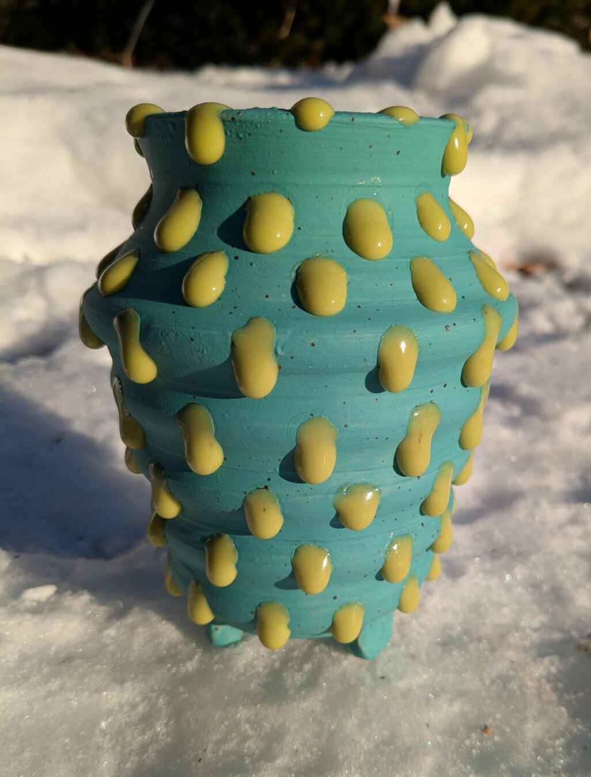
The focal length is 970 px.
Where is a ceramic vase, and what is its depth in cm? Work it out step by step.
Location: (302, 362)
Edge pixels: (294, 106), (306, 634)
Apparent span = √((306 − 294)² + (634 − 106)²) = 528 px
Actual span ≈ 15.2 cm
Distance = focal length × actual span / apparent span = 970 × 15.2 / 528 = 27.9 cm
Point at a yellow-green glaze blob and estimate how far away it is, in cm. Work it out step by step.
Location: (484, 350)
Edge pixels: (472, 387), (495, 310)
Apparent span = √((495 − 472)² + (387 − 310)²) = 80 px
Actual span ≈ 2.4 cm
Distance = focal length × actual span / apparent span = 970 × 2.4 / 80 = 29.1 cm
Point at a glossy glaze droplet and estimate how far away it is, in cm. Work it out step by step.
Location: (255, 358)
Edge pixels: (254, 317), (255, 399)
Apparent span = √((255 − 254)² + (399 − 317)²) = 82 px
Actual span ≈ 2.2 cm
Distance = focal length × actual span / apparent span = 970 × 2.2 / 82 = 26.0 cm
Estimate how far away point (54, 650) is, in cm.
33.5
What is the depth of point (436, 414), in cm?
28.5
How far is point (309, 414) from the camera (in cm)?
27.2
